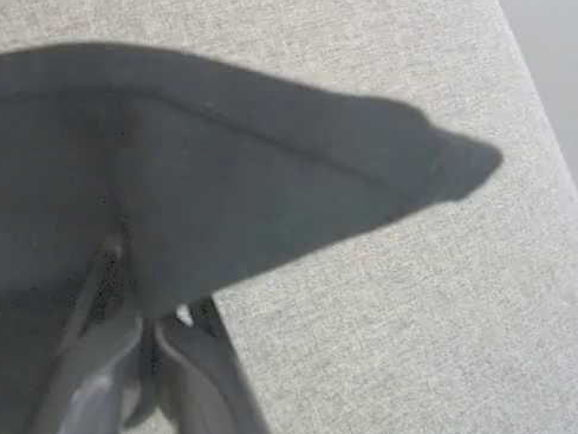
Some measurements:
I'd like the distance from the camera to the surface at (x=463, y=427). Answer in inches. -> 8.6in
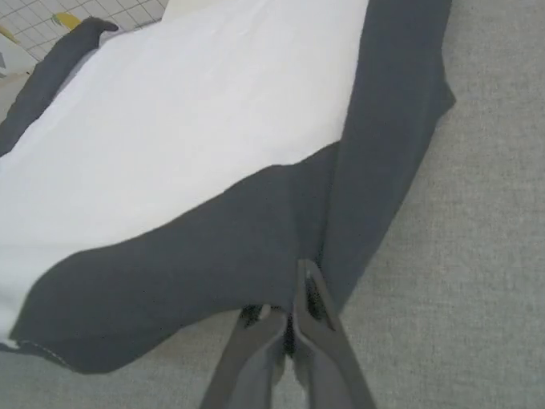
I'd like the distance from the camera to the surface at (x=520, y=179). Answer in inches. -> 6.5in
